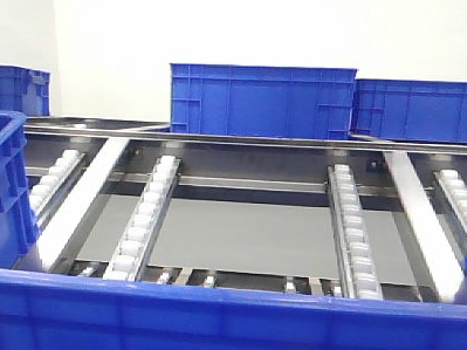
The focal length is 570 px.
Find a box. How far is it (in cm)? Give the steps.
Pixel: (217, 98)
Edge pixels: (172, 99), (351, 104)
Apparent span = sqrt((351 - 172)^2 + (104 - 99)^2) = 179 px
Real span: about 41.8 cm
Distance = focal length * real span / apparent span = 570 * 41.8 / 179 = 133.1 cm
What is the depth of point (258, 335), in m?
0.383
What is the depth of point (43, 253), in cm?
71.3
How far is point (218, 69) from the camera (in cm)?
135.7
